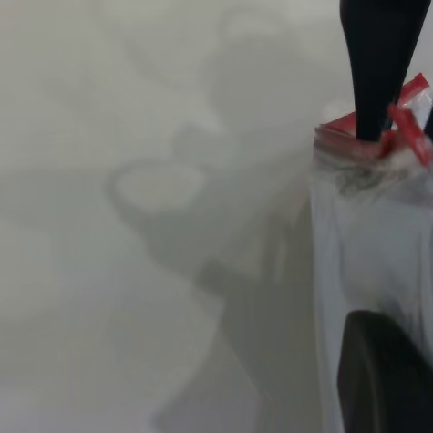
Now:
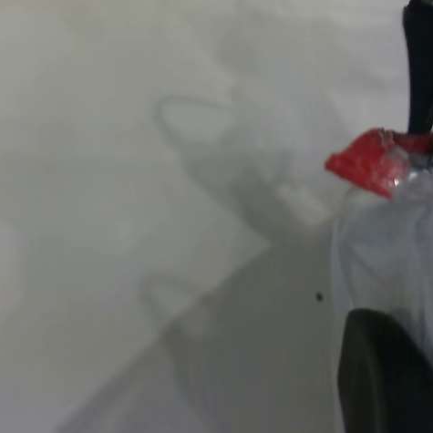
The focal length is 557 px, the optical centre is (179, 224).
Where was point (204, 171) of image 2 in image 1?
[184, 197]
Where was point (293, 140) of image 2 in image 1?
[273, 138]
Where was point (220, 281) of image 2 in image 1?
[222, 314]
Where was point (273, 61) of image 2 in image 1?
[235, 55]
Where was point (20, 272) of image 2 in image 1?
[10, 356]
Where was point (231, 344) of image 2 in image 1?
[246, 382]
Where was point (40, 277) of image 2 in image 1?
[32, 357]
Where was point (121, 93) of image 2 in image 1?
[81, 133]
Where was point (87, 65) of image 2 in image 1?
[39, 112]
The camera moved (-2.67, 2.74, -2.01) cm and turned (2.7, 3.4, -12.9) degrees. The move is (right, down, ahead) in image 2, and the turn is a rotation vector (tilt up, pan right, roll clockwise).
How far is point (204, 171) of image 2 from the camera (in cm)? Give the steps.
Same point in image 1: (184, 197)
Lens distortion: small
With the camera's turn undone = (184, 197) rotated by (-2.7, -3.4, 12.9) degrees = (154, 221)
Disparity in x = 154 - 204 = -50 px
Pixels from centre = 154 - 179 = -25 px
Depth = (focal length · move right - pixels from centre · move ahead) / disparity = (557 · (-2.67) - (-25) · (-2.01)) / (-50) = (-1487.19 - 50.25) / (-50) = -1537.44 / (-50) = 30.7 cm
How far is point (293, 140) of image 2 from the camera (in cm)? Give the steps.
Same point in image 1: (273, 138)
Lens distortion: small
With the camera's turn undone = (273, 138) rotated by (-2.7, -3.4, 12.9) degrees = (253, 184)
Disparity in y = 184 - 140 = 44 px
Pixels from centre = 184 - 224 = -40 px
Depth = (focal length · move down - pixels from centre · move ahead) / disparity = (557 · 2.74 - (-40) · (-2.01)) / 44 = (1526.18 - 80.4) / 44 = 1445.78 / 44 = 32.9 cm
